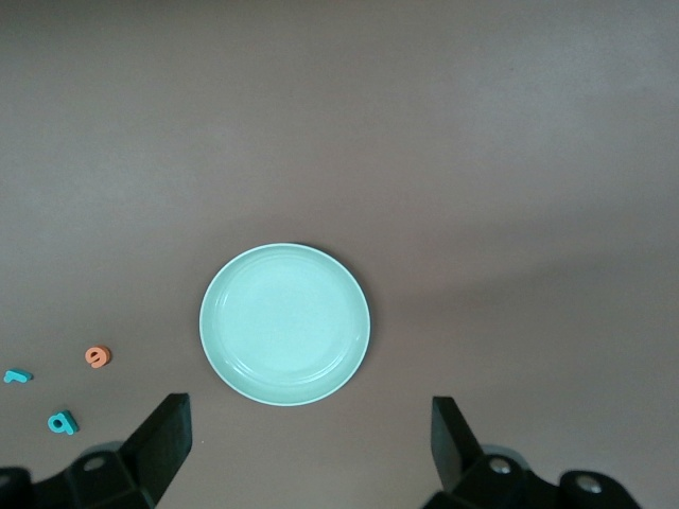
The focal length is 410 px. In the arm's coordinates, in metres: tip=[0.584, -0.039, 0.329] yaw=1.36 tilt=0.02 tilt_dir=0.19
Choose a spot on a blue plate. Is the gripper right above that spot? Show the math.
Blue plate: pixel (286, 315)
Going straight down, the gripper lands at: (327, 269)
Offset right in the picture ~ -0.050 m
Offset up in the picture ~ -0.057 m
Picture right, in the arm's axes = (cos(yaw), sin(yaw)) = (cos(1.36), sin(1.36)) = (0.209, 0.978)
Picture up, in the arm's axes = (-sin(yaw), cos(yaw)) = (-0.978, 0.209)
Move = offset right * picture right + offset up * picture up = -0.050 * (0.209, 0.978) + (-0.057) * (-0.978, 0.209) = (0.045, -0.061) m
New position = tip + move = (0.584, -0.039) + (0.045, -0.061) = (0.629, -0.100) m
Length of the move = sqrt(0.045**2 + (-0.061)**2) = 0.076 m
Lined up (within 0.02 m)? 0.076 >= 0.02, so no
